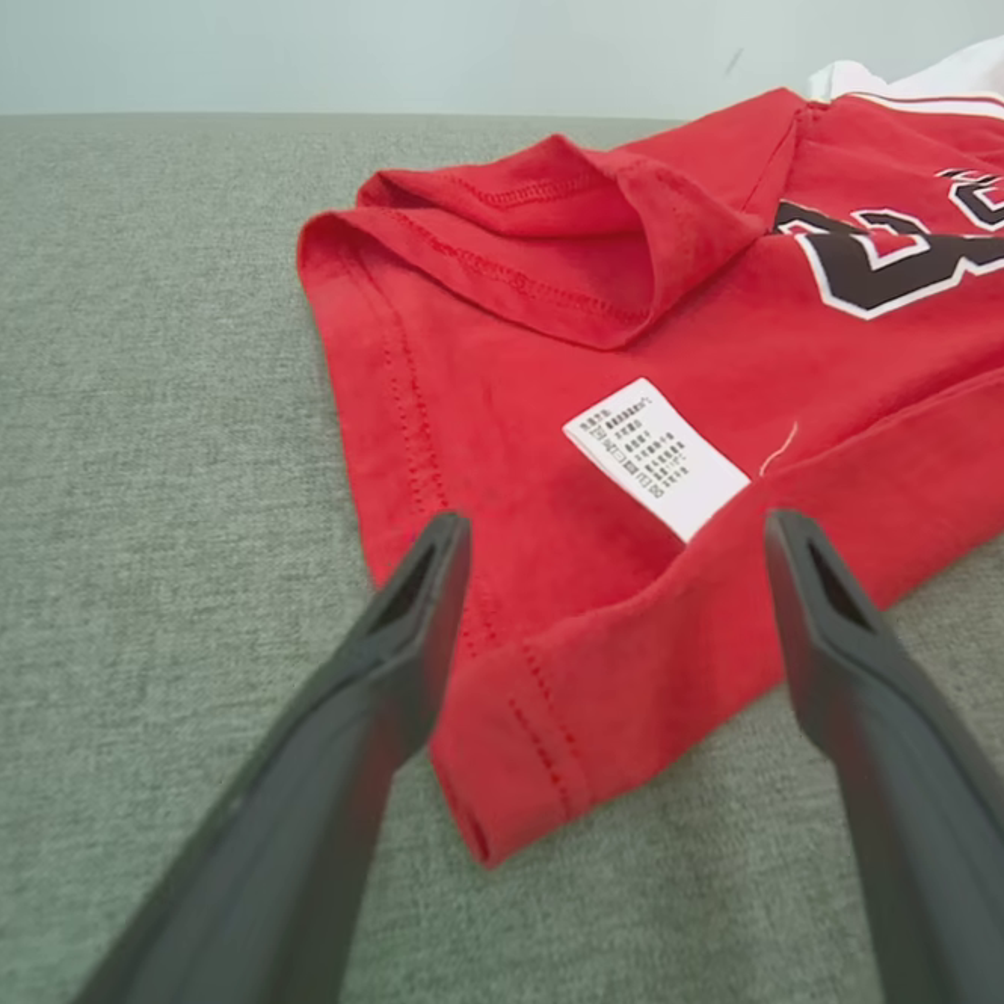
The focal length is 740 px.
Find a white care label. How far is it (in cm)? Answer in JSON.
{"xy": [631, 434], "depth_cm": 14.5}
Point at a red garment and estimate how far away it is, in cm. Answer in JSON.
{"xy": [933, 287], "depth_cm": 21.6}
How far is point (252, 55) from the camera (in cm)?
46.7
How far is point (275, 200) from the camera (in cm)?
24.3
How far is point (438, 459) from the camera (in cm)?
15.5
